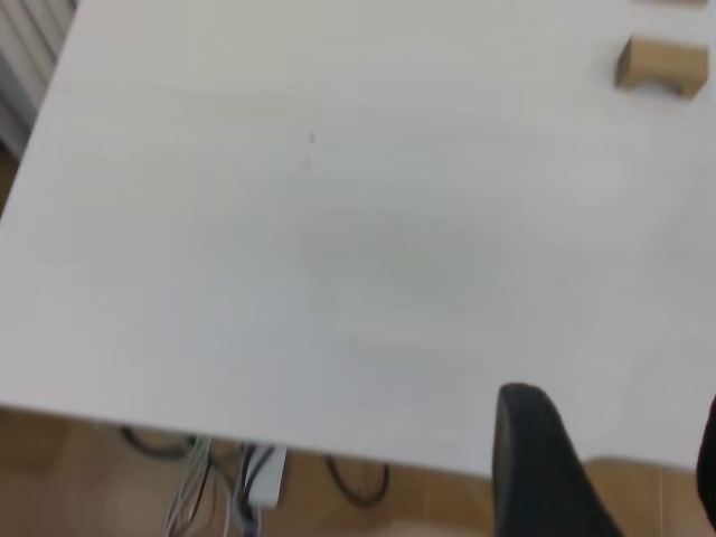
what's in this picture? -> A mostly empty white tabletop seen from above, with a small tan arched block near the top right and black gripper parts at the lower right.
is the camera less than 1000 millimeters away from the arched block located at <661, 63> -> yep
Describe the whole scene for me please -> A white table fills most of the view and is nearly bare, apart from a small tan block with an arched cutout near the top right and part of another tan object at the top edge. Below the table's near edge there's a brown floor with black and light-coloured cables on it. Dark gripper parts stick into the frame at the bottom right.
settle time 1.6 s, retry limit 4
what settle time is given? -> 1.6 s
